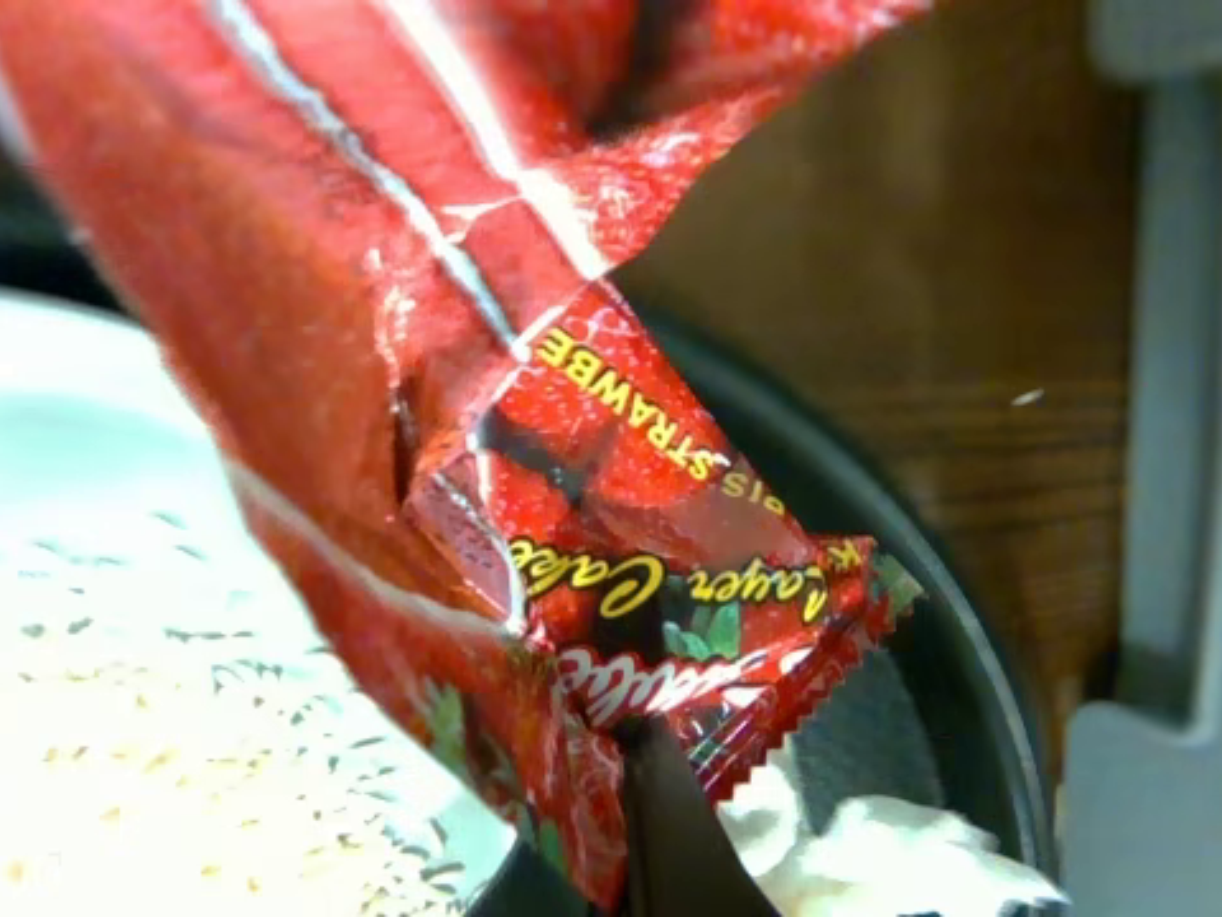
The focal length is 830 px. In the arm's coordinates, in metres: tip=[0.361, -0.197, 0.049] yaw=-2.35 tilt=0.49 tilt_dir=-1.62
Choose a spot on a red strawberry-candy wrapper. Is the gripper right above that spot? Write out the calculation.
Red strawberry-candy wrapper: at (360, 179)
Where the gripper would land: (501, 605)
Error right in the picture ≈ -0.024 m
Error up in the picture ≈ 0.067 m
Picture right, in the arm's axes = (cos(yaw), sin(yaw)) = (cos(-2.35), sin(-2.35)) = (-0.703, -0.711)
Picture up, in the arm's axes = (-sin(yaw), cos(yaw)) = (0.711, -0.703)
Move = error right * picture right + error up * picture up = -0.024 * (-0.703, -0.711) + 0.067 * (0.711, -0.703) = (0.065, -0.030) m
New position = tip + move = (0.361, -0.197) + (0.065, -0.030) = (0.426, -0.227) m
Distance to move = sqrt(0.065^2 + (-0.030)^2) = 0.072 m
Lined up (within 0.02 m)? 0.072 >= 0.02, so no
